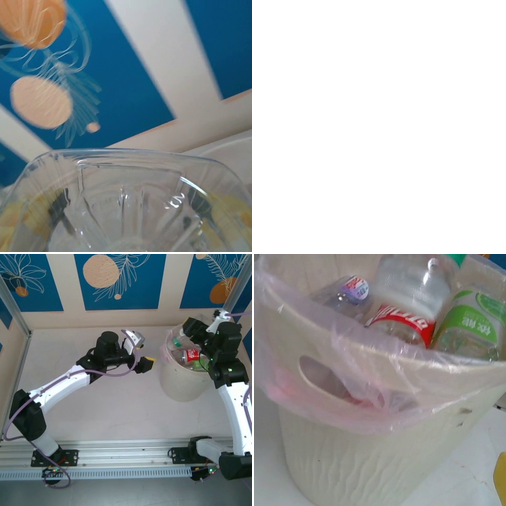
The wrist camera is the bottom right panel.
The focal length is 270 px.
The depth gap between the thin pinkish bag at pixel <308, 341> and the farther surface at <461, 335> is 74 millimetres.
The distance between the lens and the red-labelled bottle at pixel <399, 320> is 234 millimetres.
The distance from the thin pinkish bag at pixel <308, 341> to the purple-capped bottle at pixel <355, 288> is 133 millimetres.
In camera coordinates, the pale-green-labelled bottle at pixel <472, 323> has a depth of 244 millimetres.
Out of the surface at <464, 427> and the surface at <332, 484>, closest to the camera is the surface at <464, 427>.
Between the purple-capped bottle at pixel <355, 288> and the surface at <306, 407>, the lens is nearest to the surface at <306, 407>.
